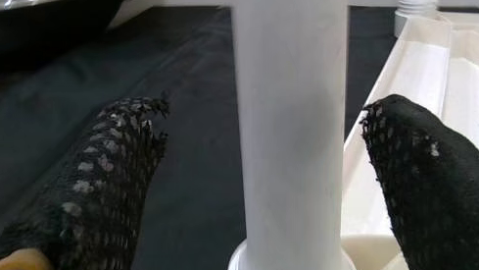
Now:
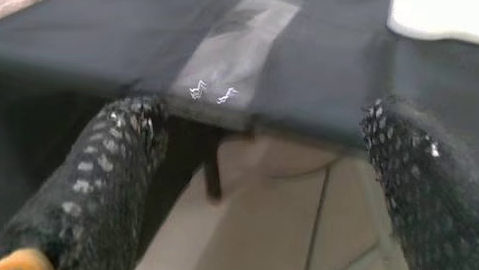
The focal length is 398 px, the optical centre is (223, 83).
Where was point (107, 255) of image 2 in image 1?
on the gripper
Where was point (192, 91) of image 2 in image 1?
out of view
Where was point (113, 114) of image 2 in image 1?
on the gripper
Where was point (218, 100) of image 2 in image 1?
out of view
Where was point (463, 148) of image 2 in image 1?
on the gripper
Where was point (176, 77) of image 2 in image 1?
out of view
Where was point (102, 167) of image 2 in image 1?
on the gripper
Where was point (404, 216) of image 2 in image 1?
on the gripper
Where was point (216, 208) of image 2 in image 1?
out of view
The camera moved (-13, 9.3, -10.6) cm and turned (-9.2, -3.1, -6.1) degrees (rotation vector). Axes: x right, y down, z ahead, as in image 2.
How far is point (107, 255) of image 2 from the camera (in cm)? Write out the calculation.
Same point in image 1: it moves with the camera, so can't triangulate
Depth ~ 6.3 cm
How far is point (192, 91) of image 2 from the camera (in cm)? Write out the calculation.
Same point in image 1: out of view, so can't triangulate
Depth ~ 24.2 cm
